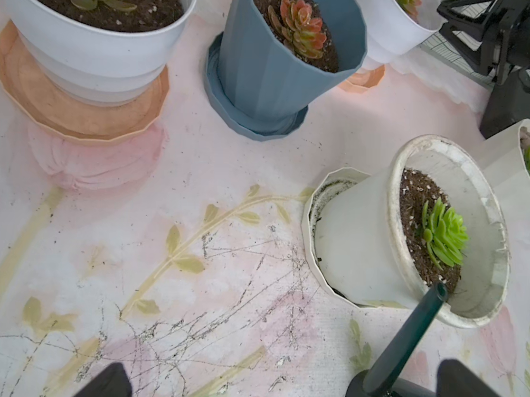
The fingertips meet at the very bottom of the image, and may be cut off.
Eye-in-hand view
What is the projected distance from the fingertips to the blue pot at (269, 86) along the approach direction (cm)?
~25.6 cm

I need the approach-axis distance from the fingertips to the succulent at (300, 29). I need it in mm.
~282 mm

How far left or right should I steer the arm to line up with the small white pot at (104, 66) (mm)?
left by 127 mm

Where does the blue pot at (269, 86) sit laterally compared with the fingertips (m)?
left by 0.014 m

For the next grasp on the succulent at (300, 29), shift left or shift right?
right

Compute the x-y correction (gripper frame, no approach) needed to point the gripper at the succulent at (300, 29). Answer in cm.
right by 1.7 cm and up by 8.5 cm

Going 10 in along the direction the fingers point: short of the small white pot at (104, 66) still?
no

